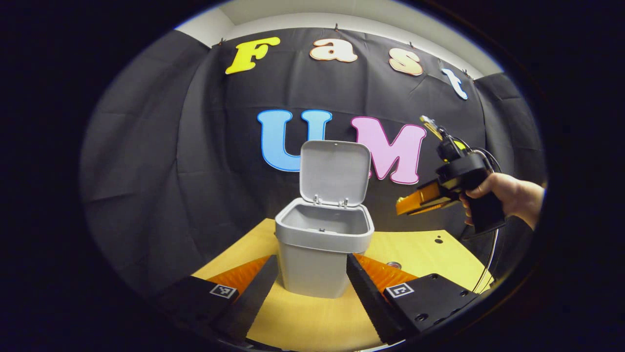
Pixel x=417, y=274 has a depth from the camera of 16.0 in.
Of the grey bin @ x=320, y=244 and pixel x=285, y=68, the camera is closer to the grey bin @ x=320, y=244.
From the lens, pixel x=324, y=193 is about 18.1 in away.
